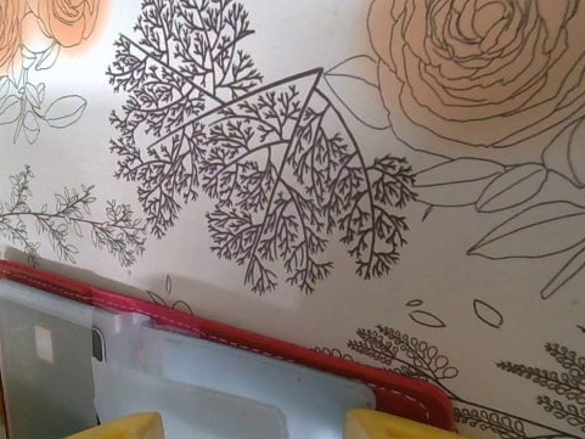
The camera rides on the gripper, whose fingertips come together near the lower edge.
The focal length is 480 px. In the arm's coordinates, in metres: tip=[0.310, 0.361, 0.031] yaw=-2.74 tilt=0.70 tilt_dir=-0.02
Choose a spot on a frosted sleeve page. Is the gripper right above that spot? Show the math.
Frosted sleeve page: at (247, 410)
Spot straight below the gripper: (284, 411)
Offset right in the image ≈ -0.010 m
Offset up in the image ≈ -0.002 m
Image right, in the arm's axes = (cos(yaw), sin(yaw)) = (cos(-2.74), sin(-2.74)) = (-0.920, -0.391)
Image up, in the arm's axes = (-sin(yaw), cos(yaw)) = (0.391, -0.920)
Move = offset right · image right + offset up · image up = -0.010 · (-0.920, -0.391) + (-0.002) · (0.391, -0.920) = (0.008, 0.006) m
Target = tip + move = (0.310, 0.361) + (0.008, 0.006) = (0.318, 0.367) m
Distance to move = √(0.008² + 0.006²) = 0.010 m
Lined up (within 0.02 m)? 0.010 < 0.02, so yes
